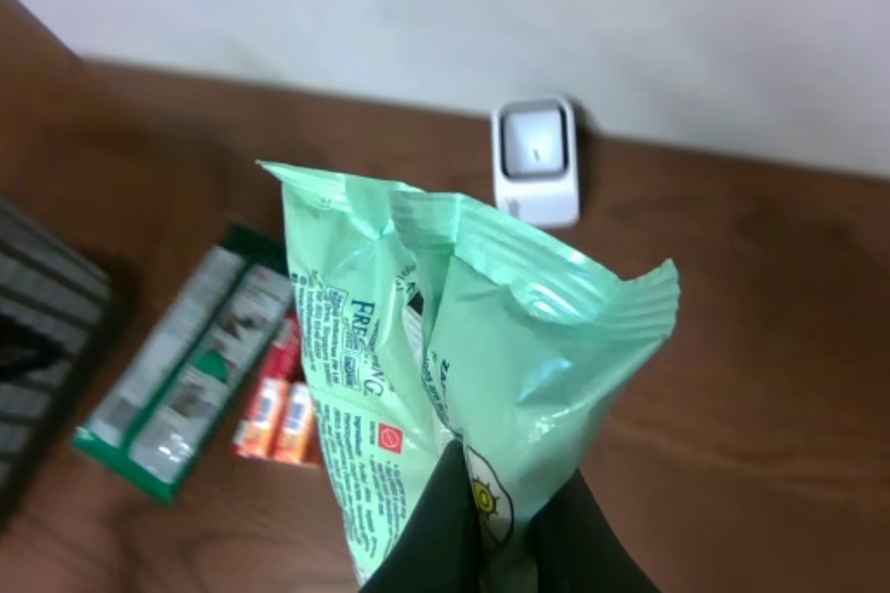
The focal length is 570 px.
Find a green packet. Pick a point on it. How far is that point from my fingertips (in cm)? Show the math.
Where the fingertips would meet: at (494, 485), depth ≈ 9.5 cm
Green packet: at (144, 430), depth ≈ 59.2 cm
Forward = object depth - fingertip depth = 59.2 - 9.5 = 49.7 cm
Right of the fingertips ≈ -37.2 cm
Down from the fingertips ≈ 12.7 cm
Distance = √(forward² + right² + down²) = √(49.7² + (-37.2)² + 12.7²) = 63.4 cm
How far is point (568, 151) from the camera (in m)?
0.590
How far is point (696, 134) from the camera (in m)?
0.640
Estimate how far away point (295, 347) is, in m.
0.614
